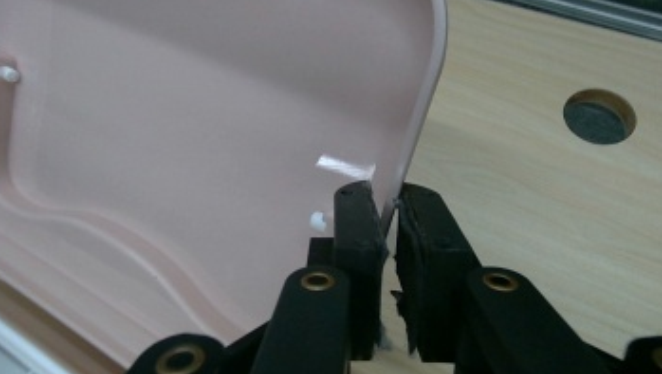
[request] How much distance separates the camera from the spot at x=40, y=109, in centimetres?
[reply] That's 20.0 cm.
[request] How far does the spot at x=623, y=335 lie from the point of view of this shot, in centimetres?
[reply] About 23.6 cm from the camera.
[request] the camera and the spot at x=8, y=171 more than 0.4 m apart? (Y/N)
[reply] N.
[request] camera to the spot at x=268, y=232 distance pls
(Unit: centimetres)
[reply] 16.2 cm from the camera.
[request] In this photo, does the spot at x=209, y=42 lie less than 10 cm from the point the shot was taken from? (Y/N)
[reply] N.
